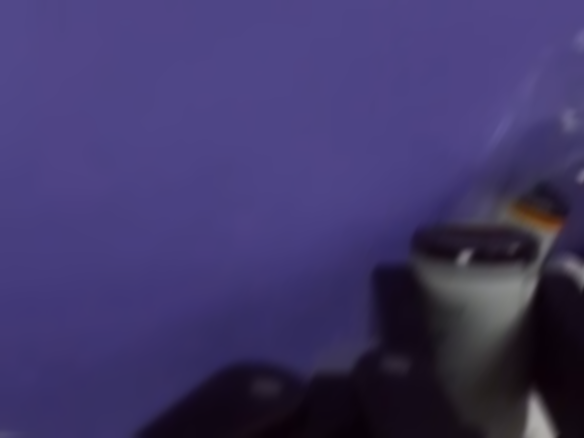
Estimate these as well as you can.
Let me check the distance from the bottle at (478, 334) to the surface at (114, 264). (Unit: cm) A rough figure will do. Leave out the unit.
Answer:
16
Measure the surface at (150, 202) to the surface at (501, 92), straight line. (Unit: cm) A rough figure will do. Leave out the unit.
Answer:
11
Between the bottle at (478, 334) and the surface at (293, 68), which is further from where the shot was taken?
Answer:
surface at (293, 68)
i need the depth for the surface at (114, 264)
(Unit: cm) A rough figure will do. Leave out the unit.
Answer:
29
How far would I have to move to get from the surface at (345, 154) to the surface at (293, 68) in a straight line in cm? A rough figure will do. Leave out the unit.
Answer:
3
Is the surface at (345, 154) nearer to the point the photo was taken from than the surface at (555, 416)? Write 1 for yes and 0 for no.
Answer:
0
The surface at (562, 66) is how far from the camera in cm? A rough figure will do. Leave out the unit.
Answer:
26
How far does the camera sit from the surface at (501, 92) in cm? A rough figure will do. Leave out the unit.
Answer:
27
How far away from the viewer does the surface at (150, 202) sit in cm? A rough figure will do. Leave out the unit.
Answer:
28
